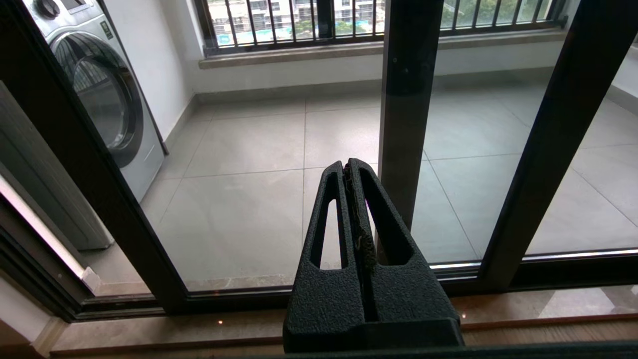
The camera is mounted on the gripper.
Input: what's the real distance point (23, 256) to point (58, 264)
In inches, please. Use a full sentence.
Output: Measured in 3D, the distance from point (23, 256) to point (58, 264) is 3.8 inches.
Input: distance between point (53, 272) and point (458, 295)? In inches, please. Use a full sentence.
Output: Point (53, 272) and point (458, 295) are 46.2 inches apart.
Input: Measure point (216, 341) to point (201, 314), straight line. In inches, please. Use a full sentence.
Output: In the real scene, point (216, 341) and point (201, 314) are separated by 4.0 inches, point to point.
Input: What's the depth of point (53, 272) in this frame? In inches, please. Use a full sentence.
Output: As far as I can tell, point (53, 272) is 34.7 inches from the camera.
Input: Which is closer: point (458, 295), point (23, 256)? Use a full sentence.
Output: Measured from the camera, the closer of point (458, 295) and point (23, 256) is point (23, 256).
Input: From the viewpoint of this shot, is point (571, 261) under 80 inches away?
Output: Yes.
Input: For this image, determine the depth of point (201, 314). In inches, please. Use a full sentence.
Output: Point (201, 314) lies at roughly 38.0 inches from the camera.
Input: Give me the depth of point (58, 264). In inches, please. Use a full sentence.
Output: The photo places point (58, 264) at a depth of 35.1 inches.
